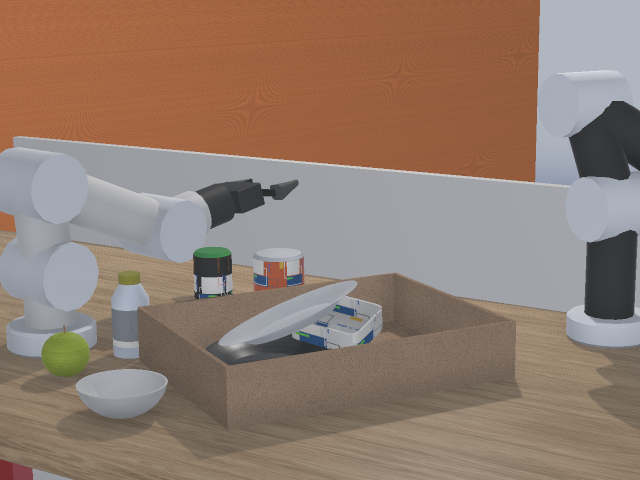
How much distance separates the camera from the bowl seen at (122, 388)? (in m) 1.57
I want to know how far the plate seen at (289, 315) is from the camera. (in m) 1.70
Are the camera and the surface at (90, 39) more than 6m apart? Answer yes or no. no
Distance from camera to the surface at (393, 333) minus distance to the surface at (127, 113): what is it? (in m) -3.15
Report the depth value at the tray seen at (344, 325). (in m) 1.74
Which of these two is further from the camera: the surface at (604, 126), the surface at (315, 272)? surface at (315, 272)
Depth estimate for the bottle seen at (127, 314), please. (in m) 1.73
